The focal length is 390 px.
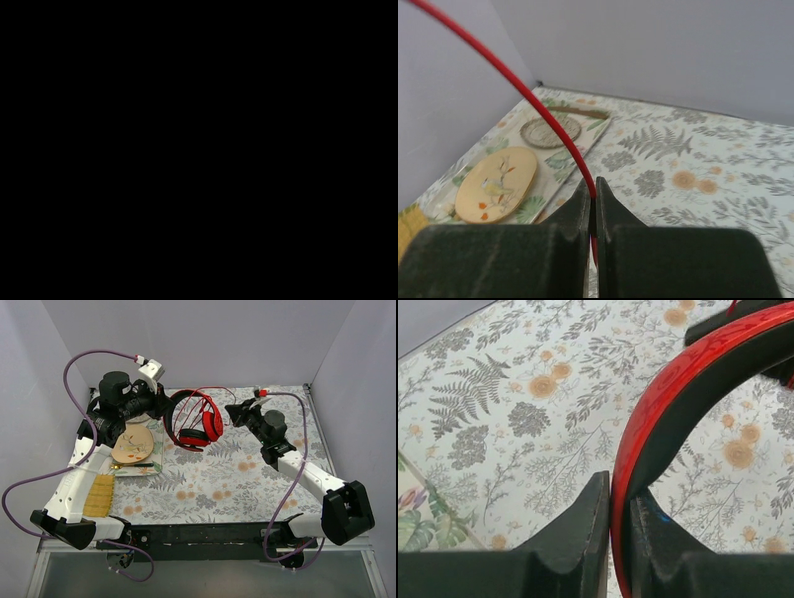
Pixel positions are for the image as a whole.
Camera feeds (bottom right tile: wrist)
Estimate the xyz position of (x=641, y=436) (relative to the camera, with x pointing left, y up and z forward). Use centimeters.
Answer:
(-1.4, 0.4, 11.6)

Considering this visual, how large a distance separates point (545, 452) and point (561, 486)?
0.181 ft

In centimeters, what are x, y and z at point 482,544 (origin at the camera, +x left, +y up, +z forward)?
(14.1, -11.8, 49.7)

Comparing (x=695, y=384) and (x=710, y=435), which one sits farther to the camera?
(x=710, y=435)

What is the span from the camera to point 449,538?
0.510 m

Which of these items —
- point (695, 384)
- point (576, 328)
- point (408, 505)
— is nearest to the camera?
point (695, 384)

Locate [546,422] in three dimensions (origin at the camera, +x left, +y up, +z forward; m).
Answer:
(0.072, 0.040, 0.581)

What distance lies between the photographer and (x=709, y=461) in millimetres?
560

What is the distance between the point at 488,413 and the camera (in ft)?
1.920

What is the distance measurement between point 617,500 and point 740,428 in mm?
509

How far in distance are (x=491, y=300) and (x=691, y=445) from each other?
42.0 centimetres

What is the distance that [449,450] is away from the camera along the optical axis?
56.3 centimetres

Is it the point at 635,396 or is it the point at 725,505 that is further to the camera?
the point at 635,396

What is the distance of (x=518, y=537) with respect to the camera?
1.698ft

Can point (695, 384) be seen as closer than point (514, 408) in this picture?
Yes

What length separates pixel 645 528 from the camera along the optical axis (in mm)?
93

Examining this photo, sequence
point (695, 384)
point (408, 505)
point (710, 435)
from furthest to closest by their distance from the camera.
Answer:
point (710, 435), point (408, 505), point (695, 384)

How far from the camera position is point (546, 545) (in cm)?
8.4

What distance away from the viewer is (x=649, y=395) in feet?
0.396

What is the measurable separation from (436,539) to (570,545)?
47.8 cm

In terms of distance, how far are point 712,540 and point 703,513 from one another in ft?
0.127

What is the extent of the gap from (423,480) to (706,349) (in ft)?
1.648

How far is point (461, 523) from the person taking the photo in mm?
517
